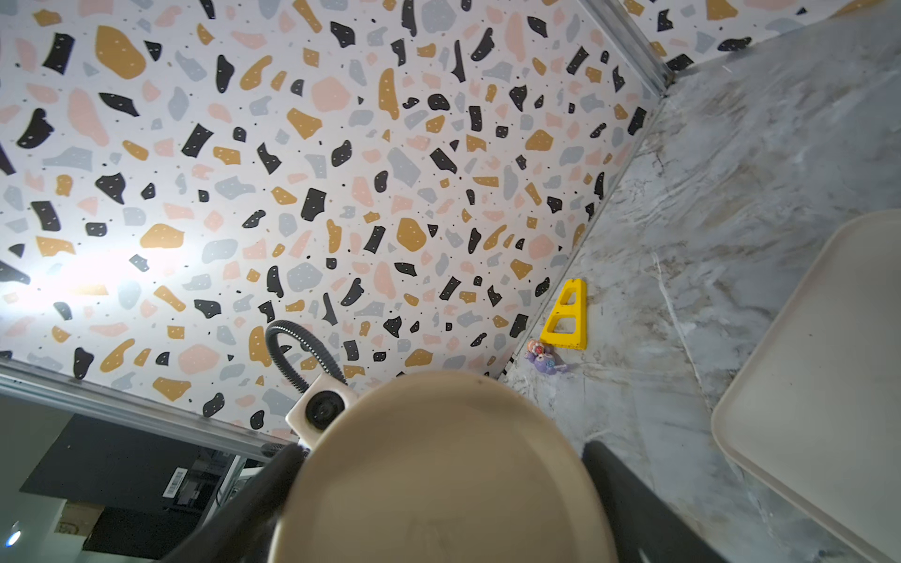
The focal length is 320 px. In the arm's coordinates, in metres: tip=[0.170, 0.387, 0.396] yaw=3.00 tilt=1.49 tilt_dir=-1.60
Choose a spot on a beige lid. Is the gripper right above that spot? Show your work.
Beige lid: at (442, 474)
Going straight down, the gripper lands at: (446, 459)
Error right in the image ≈ 0.006 m
Error up in the image ≈ -0.008 m
Image right, in the arm's axes = (cos(yaw), sin(yaw)) = (cos(3.00), sin(3.00)) = (-0.990, 0.141)
Image up, in the arm's axes = (-sin(yaw), cos(yaw)) = (-0.141, -0.990)
Move = error right · image right + error up · image up = 0.006 · (-0.990, 0.141) + (-0.008) · (-0.141, -0.990) = (-0.005, 0.009) m
Target = tip + move = (0.170, 0.387) + (-0.005, 0.009) = (0.165, 0.396) m
Distance to move = √((-0.005)² + 0.009²) = 0.010 m
Lined up (within 0.02 m)? 0.010 < 0.02, so yes
